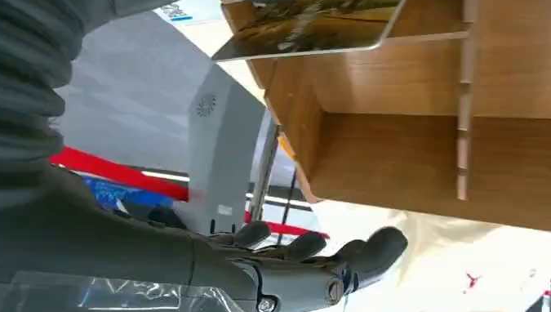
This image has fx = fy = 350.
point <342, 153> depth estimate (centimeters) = 23.9
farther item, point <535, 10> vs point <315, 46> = point <535, 10>
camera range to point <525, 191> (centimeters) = 18.0
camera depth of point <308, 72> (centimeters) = 23.1
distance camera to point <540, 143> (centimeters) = 18.5
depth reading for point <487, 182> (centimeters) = 19.0
